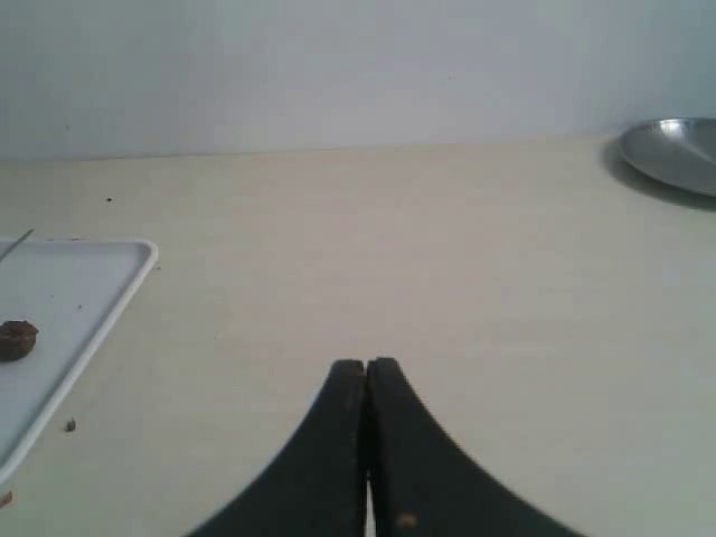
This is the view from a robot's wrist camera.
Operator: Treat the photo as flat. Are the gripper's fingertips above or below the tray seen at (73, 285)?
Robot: below
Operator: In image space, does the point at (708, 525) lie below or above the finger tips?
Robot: below
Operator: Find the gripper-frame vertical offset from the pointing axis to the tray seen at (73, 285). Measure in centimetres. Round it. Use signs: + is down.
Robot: 12
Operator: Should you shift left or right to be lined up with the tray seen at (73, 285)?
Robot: left
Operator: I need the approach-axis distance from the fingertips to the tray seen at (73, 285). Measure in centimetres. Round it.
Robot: 33
